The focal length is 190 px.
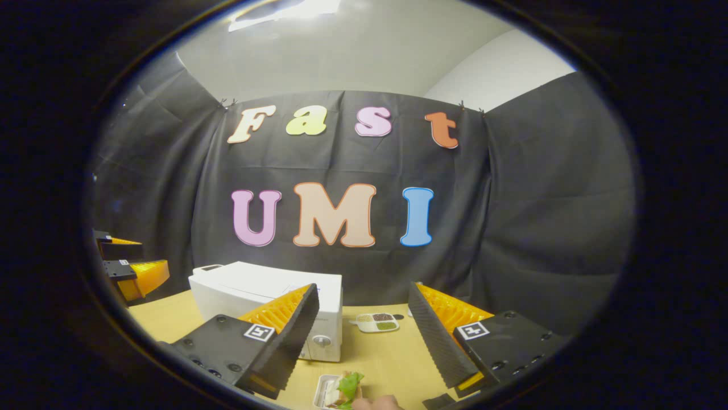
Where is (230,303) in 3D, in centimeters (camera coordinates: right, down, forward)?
(-34.4, 27.2, 31.0)

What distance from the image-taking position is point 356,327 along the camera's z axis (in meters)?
0.558

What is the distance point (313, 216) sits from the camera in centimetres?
80.6

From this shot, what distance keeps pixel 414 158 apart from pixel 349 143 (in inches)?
13.37

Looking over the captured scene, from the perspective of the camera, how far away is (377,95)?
916mm

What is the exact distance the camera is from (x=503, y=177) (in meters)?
0.782

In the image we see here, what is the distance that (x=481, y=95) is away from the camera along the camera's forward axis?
1.028 meters

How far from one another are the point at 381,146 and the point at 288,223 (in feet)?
2.029

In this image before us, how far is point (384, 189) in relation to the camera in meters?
0.848

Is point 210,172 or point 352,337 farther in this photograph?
point 210,172

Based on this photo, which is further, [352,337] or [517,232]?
[517,232]

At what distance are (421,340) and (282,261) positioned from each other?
0.703 metres

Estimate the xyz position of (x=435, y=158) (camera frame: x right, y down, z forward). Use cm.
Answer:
(37.2, -30.9, 89.2)

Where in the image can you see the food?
(341, 390)

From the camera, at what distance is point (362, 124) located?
0.884 metres

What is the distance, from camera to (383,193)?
845 mm

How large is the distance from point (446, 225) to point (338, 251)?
54.4 cm

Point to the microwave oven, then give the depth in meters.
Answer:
(256,296), 0.344 meters

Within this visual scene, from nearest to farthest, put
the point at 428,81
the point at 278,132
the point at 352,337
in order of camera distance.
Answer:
1. the point at 352,337
2. the point at 278,132
3. the point at 428,81
